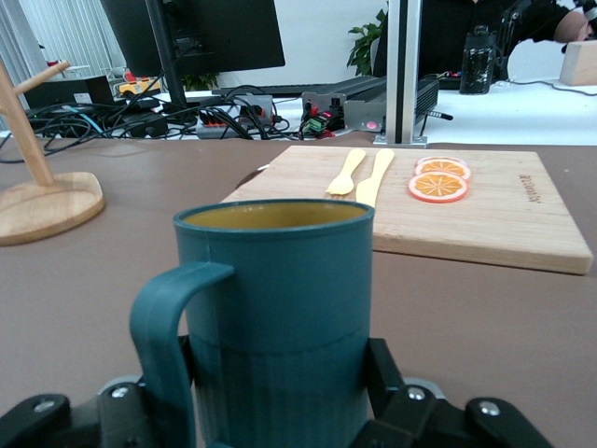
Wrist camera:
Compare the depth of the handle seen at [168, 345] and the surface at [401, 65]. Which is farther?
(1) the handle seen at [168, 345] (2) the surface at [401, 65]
(2)

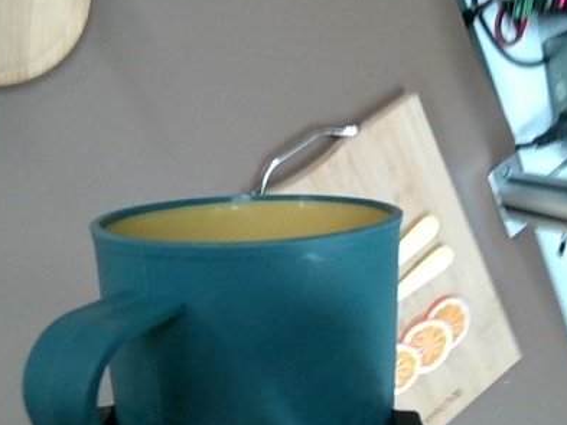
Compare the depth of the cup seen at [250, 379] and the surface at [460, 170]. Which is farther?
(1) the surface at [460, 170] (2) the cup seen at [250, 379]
(1)

